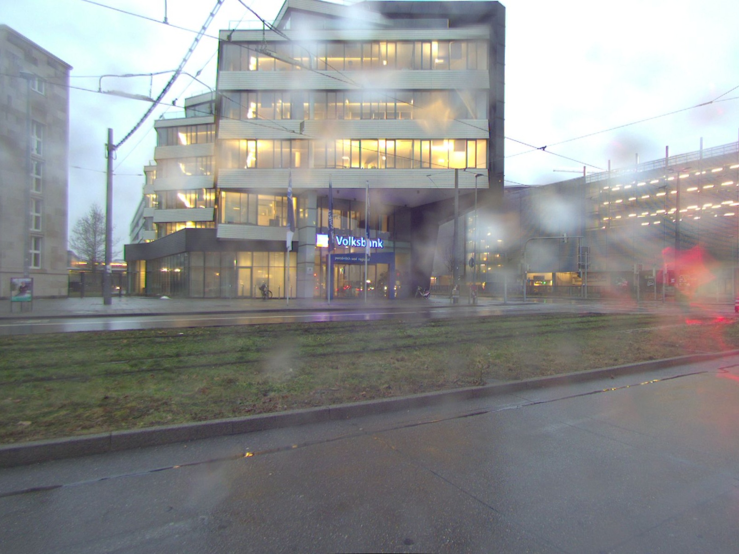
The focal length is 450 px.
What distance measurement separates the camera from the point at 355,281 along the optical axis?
149ft

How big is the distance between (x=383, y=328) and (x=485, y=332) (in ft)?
9.94

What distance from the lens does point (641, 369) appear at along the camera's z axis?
24.7 feet

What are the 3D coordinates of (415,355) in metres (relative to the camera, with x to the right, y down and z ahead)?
(0.83, 1.35, 8.08)

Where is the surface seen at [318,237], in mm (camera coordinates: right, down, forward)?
(-4274, -3200, 38310)

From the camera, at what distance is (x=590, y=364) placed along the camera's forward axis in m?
7.62

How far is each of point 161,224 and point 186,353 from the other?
53.1 metres

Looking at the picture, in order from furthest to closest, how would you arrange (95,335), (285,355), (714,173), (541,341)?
(714,173)
(95,335)
(541,341)
(285,355)

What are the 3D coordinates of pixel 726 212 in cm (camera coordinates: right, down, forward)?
(5600, -971, 6939)

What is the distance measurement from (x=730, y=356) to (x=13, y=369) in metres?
12.8

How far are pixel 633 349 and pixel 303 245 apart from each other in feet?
96.1

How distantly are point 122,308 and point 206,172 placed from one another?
39.1 m

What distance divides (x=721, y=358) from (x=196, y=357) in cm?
1014

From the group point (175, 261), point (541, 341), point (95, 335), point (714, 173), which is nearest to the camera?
point (541, 341)

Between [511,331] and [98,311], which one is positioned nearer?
[511,331]

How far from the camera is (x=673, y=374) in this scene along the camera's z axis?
7277 millimetres

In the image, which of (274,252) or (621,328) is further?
(274,252)

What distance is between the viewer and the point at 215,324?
13.7 meters

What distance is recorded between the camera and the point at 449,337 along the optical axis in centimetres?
1102

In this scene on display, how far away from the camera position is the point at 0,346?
30.6 ft

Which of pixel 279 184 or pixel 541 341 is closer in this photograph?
pixel 541 341

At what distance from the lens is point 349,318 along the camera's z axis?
655 inches

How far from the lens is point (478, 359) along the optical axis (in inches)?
301
